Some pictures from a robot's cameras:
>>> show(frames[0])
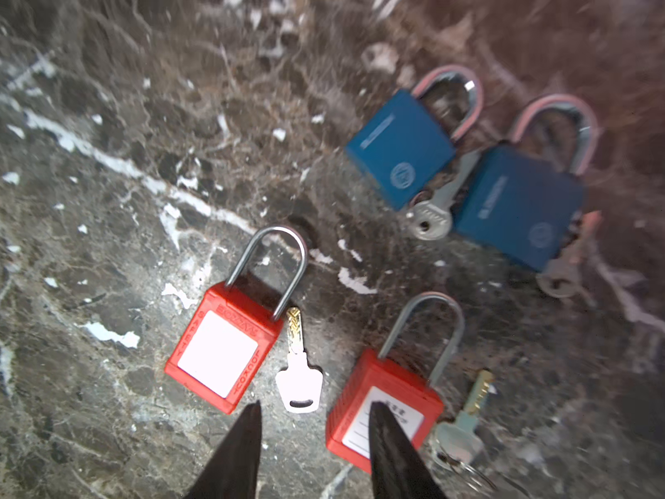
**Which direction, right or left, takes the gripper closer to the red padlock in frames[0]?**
left

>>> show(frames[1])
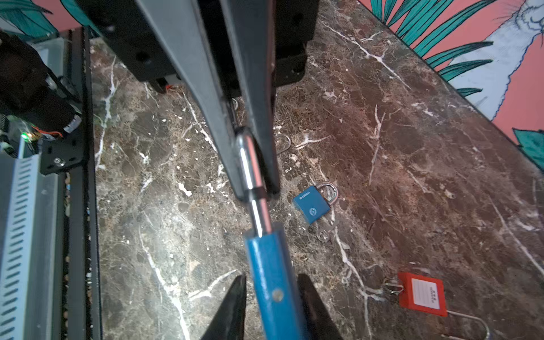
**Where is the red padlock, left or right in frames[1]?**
right

